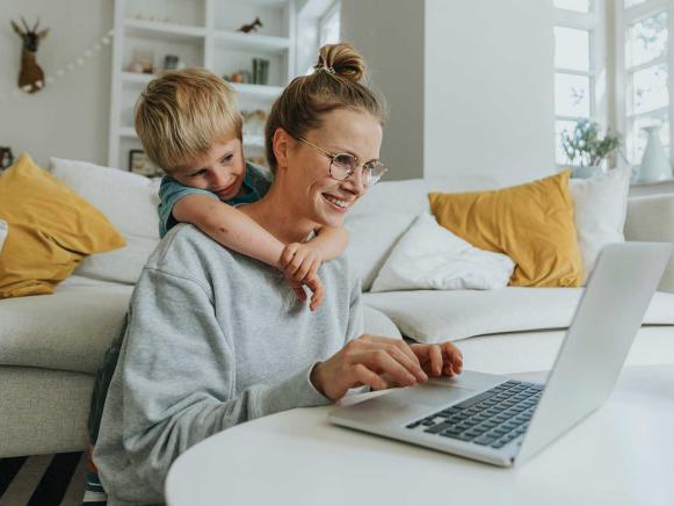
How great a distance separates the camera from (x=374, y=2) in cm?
390

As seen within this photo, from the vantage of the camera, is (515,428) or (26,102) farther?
(26,102)

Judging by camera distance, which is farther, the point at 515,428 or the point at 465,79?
the point at 465,79

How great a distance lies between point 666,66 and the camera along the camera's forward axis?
3.72m

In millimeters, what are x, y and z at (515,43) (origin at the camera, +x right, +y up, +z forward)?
(1043, 1222, 3433)

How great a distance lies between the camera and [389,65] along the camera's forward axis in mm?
3704

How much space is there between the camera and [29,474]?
166cm

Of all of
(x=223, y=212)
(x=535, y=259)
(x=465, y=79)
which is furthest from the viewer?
(x=465, y=79)

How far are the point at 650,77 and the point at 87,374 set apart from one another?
3.93m

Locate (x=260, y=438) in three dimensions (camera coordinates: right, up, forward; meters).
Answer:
(-0.07, -0.18, 0.57)

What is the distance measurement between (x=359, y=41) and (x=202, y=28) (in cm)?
139

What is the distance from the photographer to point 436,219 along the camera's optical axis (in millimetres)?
2317

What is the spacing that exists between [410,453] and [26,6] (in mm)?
5237

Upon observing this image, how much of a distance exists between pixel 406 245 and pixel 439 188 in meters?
0.51

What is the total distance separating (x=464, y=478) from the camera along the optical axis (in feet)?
1.55

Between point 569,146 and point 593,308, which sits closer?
point 593,308

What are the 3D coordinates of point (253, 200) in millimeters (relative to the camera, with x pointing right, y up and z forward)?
(-163, 103, 1174)

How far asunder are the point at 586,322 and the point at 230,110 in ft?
2.44

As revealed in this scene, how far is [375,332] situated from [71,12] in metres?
4.42

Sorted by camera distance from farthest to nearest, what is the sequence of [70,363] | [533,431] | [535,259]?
1. [535,259]
2. [70,363]
3. [533,431]

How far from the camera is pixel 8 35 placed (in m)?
4.64

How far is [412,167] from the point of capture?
3437 millimetres

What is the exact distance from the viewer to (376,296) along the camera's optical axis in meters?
1.92
